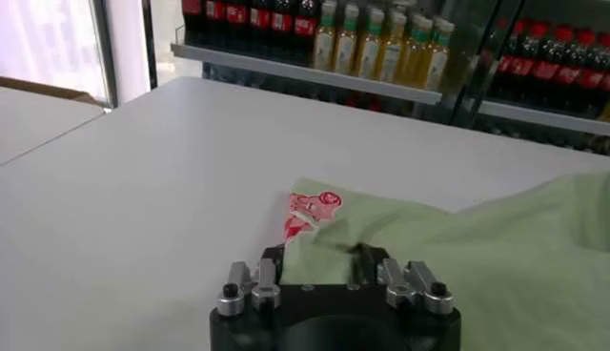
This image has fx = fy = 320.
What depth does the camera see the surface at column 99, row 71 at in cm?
Close to 177.3 cm.
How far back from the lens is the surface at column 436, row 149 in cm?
Somewhere near 44.0 cm.
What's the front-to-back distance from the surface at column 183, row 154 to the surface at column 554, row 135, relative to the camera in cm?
Approximately 91.1 cm.
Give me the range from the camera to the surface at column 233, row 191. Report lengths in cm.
29.7 cm, roughly.
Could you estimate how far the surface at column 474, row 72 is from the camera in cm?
It's about 87.3 cm away.
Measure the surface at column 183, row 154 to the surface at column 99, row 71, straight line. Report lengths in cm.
Roughly 187.1 cm in a straight line.
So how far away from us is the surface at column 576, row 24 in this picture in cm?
116.8 cm, roughly.
